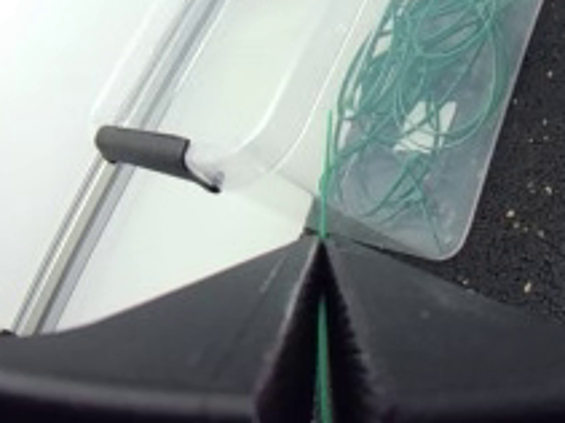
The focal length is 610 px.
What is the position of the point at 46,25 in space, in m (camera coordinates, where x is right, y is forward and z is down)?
(-0.291, 0.678, -0.215)

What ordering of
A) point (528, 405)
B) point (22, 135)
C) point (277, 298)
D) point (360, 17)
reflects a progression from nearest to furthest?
1. point (528, 405)
2. point (277, 298)
3. point (360, 17)
4. point (22, 135)

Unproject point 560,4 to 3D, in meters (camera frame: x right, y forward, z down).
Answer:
(0.190, 0.366, -0.136)

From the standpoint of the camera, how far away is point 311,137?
0.25m

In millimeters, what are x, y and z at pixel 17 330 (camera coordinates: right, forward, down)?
(-329, 704, 160)

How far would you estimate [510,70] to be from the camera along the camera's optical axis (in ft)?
1.17

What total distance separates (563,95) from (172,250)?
0.40 meters

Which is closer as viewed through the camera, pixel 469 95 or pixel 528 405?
pixel 528 405

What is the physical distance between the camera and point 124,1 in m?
0.73

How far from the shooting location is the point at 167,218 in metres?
0.64

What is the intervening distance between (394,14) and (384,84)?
0.111ft

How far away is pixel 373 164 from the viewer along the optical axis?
10.99 inches

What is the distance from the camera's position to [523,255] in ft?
1.04

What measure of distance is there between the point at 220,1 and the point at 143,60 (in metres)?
0.07

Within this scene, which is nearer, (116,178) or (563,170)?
(563,170)

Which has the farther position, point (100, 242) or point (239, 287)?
point (100, 242)

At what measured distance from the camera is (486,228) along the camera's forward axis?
34.4 centimetres

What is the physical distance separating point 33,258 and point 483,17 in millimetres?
610

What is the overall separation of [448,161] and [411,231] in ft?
0.15

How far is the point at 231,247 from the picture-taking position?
534 mm

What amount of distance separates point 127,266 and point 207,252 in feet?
0.47

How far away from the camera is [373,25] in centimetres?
26.1

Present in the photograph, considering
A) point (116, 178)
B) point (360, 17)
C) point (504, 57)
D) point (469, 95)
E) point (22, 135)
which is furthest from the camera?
point (116, 178)
